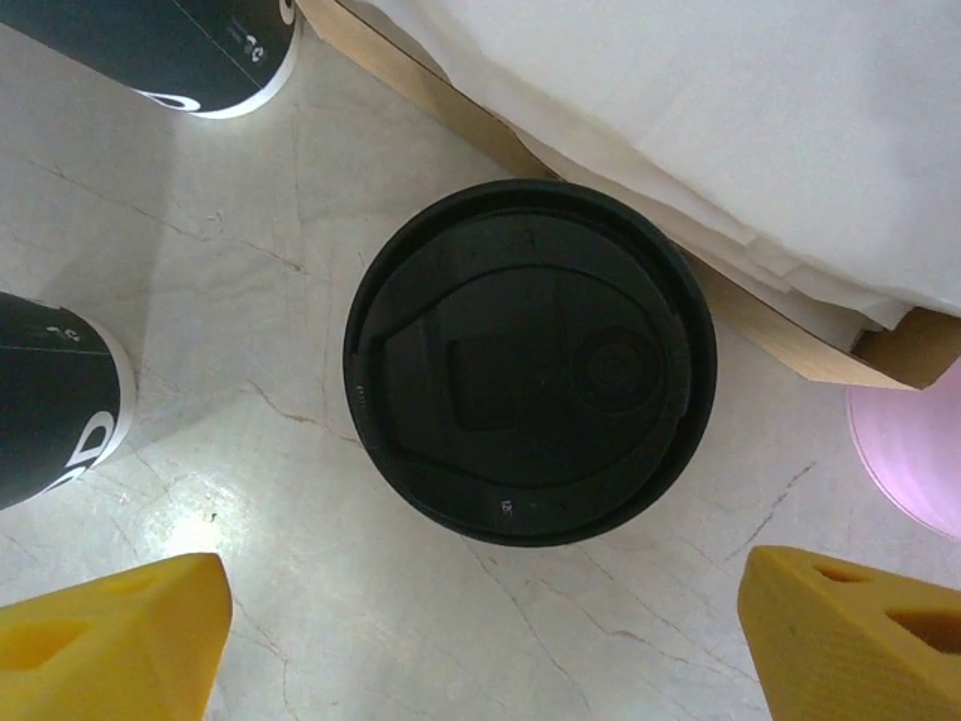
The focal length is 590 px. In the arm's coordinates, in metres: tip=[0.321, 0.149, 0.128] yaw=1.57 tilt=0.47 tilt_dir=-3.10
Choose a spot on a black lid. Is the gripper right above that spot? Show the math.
Black lid: at (532, 364)
Spot straight below the gripper: (485, 519)
Error right in the image ≈ 0.011 m
Error up in the image ≈ 0.035 m
Image right, in the arm's axes = (cos(yaw), sin(yaw)) = (cos(1.57), sin(1.57)) = (0.001, 1.000)
Image up, in the arm's axes = (-sin(yaw), cos(yaw)) = (-1.000, 0.001)
Move = error right * image right + error up * image up = 0.011 * (0.001, 1.000) + 0.035 * (-1.000, 0.001) = (-0.035, 0.011) m
Target = tip + move = (0.321, 0.149) + (-0.035, 0.011) = (0.286, 0.160) m
Distance to move = sqrt((-0.035)^2 + 0.011^2) = 0.037 m
Lined up (within 0.02 m)? 0.037 >= 0.02, so no
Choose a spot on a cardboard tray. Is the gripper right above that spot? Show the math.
Cardboard tray: at (906, 356)
Spot straight below the gripper: (485, 519)
Error right in the image ≈ 0.111 m
Error up in the image ≈ 0.036 m
Image right, in the arm's axes = (cos(yaw), sin(yaw)) = (cos(1.57), sin(1.57)) = (0.001, 1.000)
Image up, in the arm's axes = (-sin(yaw), cos(yaw)) = (-1.000, 0.001)
Move = error right * image right + error up * image up = 0.111 * (0.001, 1.000) + 0.036 * (-1.000, 0.001) = (-0.036, 0.111) m
Target = tip + move = (0.321, 0.149) + (-0.036, 0.111) = (0.285, 0.260) m
Distance to move = sqrt((-0.036)^2 + 0.111^2) = 0.117 m
Lined up (within 0.02 m)? 0.117 >= 0.02, so no
